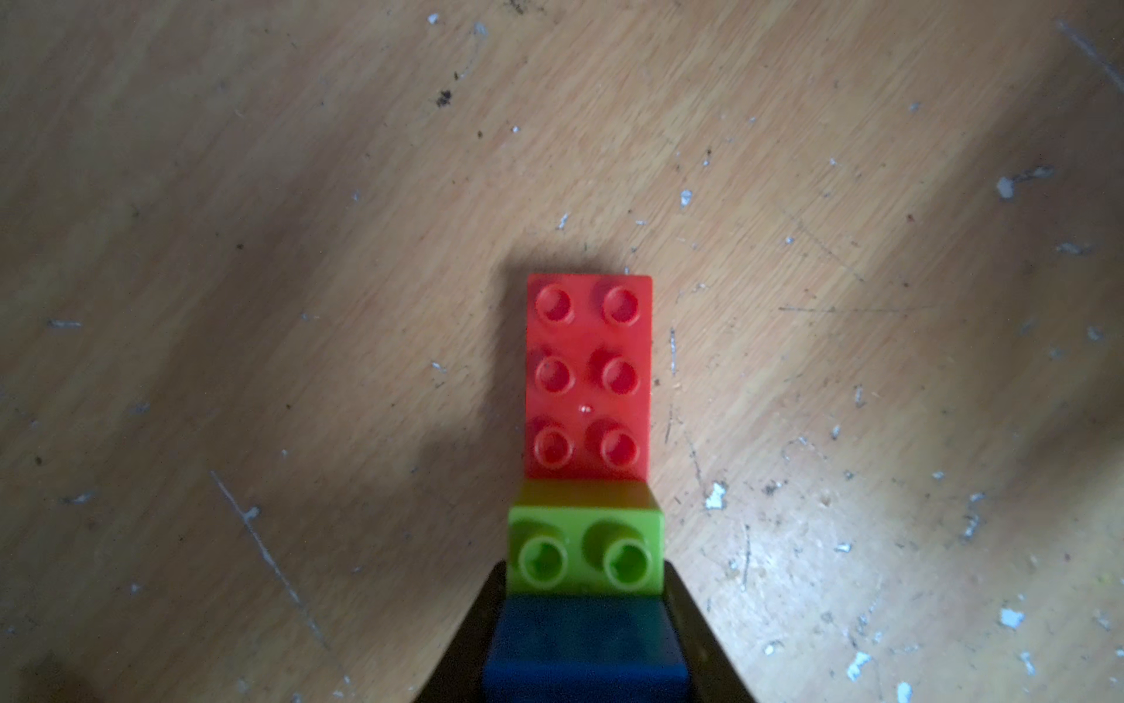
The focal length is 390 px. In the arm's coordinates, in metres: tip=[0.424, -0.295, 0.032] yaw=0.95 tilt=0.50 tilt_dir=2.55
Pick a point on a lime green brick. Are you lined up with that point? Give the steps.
Lime green brick: pixel (586, 558)
Spot straight below the gripper: (575, 578)
Offset right in the picture ≈ 0.003 m
Offset up in the picture ≈ 0.012 m
Picture right, in the arm's axes = (cos(yaw), sin(yaw)) = (cos(0.95), sin(0.95)) = (0.582, 0.813)
Picture up, in the arm's axes = (-sin(yaw), cos(yaw)) = (-0.813, 0.582)
Move = offset right × picture right + offset up × picture up = 0.003 × (0.582, 0.813) + 0.012 × (-0.813, 0.582) = (-0.008, 0.009) m
Goal = tip + move = (0.424, -0.295) + (-0.008, 0.009) = (0.416, -0.286) m
Length of the move = √((-0.008)² + 0.009²) = 0.012 m
Lined up (within 0.02 m)? 0.012 < 0.02, so yes
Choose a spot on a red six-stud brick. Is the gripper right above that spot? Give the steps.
Red six-stud brick: pixel (586, 373)
Spot straight below the gripper: (575, 578)
Offset right in the picture ≈ 0.003 m
Offset up in the picture ≈ 0.045 m
Picture right, in the arm's axes = (cos(yaw), sin(yaw)) = (cos(0.95), sin(0.95)) = (0.582, 0.813)
Picture up, in the arm's axes = (-sin(yaw), cos(yaw)) = (-0.813, 0.582)
Move = offset right × picture right + offset up × picture up = 0.003 × (0.582, 0.813) + 0.045 × (-0.813, 0.582) = (-0.035, 0.029) m
Goal = tip + move = (0.424, -0.295) + (-0.035, 0.029) = (0.389, -0.266) m
Length of the move = √((-0.035)² + 0.029²) = 0.045 m
Lined up (within 0.02 m)? 0.045 ≥ 0.02, so no
